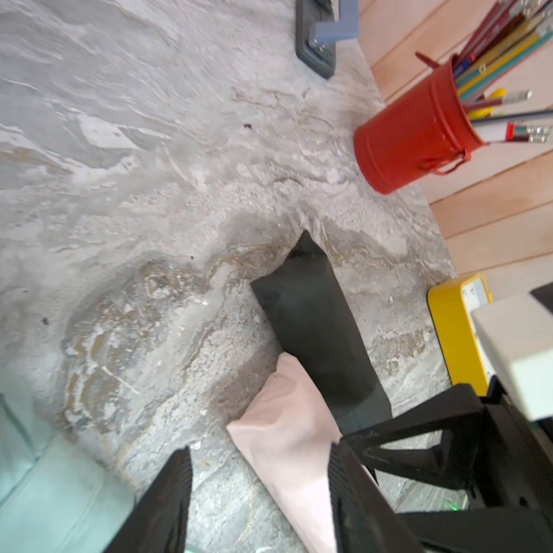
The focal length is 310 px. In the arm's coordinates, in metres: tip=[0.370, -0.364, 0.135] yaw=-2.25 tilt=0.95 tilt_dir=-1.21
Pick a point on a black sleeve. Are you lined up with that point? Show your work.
Black sleeve: at (313, 326)
Spot straight below the gripper: (149, 424)
Offset right in the picture ≈ 0.102 m
Offset up in the picture ≈ 0.060 m
Picture right, in the arm's axes = (cos(yaw), sin(yaw)) = (cos(-2.25), sin(-2.25)) = (-0.628, -0.778)
Picture up, in the arm's axes = (-sin(yaw), cos(yaw)) = (0.778, -0.628)
Move = offset right × picture right + offset up × picture up = 0.102 × (-0.628, -0.778) + 0.060 × (0.778, -0.628) = (-0.017, -0.117) m
New position = tip + move = (0.370, -0.364) + (-0.017, -0.117) = (0.353, -0.481) m
Distance to move = √((-0.017)² + (-0.117)²) = 0.118 m
Lined up (within 0.02 m)? 0.118 ≥ 0.02, so no
